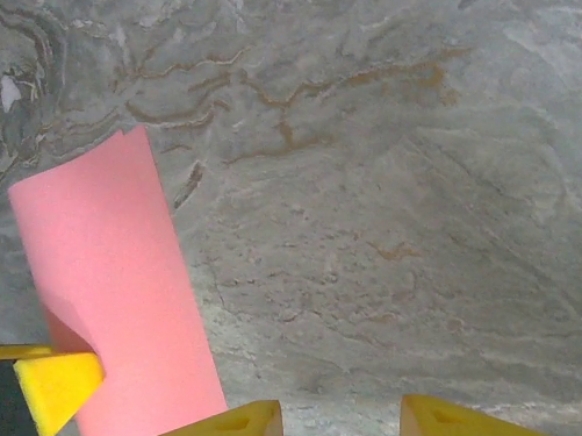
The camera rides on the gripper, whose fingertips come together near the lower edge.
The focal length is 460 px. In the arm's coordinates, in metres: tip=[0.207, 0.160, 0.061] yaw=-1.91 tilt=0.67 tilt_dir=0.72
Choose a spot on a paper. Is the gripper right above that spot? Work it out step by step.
Paper: pixel (115, 283)
Spot straight below the gripper: (433, 350)
Error right in the picture ≈ -0.152 m
Error up in the picture ≈ 0.007 m
Picture right, in the arm's axes = (cos(yaw), sin(yaw)) = (cos(-1.91), sin(-1.91)) = (-0.333, -0.943)
Picture up, in the arm's axes = (-sin(yaw), cos(yaw)) = (0.943, -0.333)
Move = error right × picture right + error up × picture up = -0.152 × (-0.333, -0.943) + 0.007 × (0.943, -0.333) = (0.057, 0.141) m
Goal = tip + move = (0.207, 0.160) + (0.057, 0.141) = (0.264, 0.301) m
Length of the move = √(0.057² + 0.141²) = 0.152 m
Lined up (within 0.02 m)? 0.152 ≥ 0.02, so no
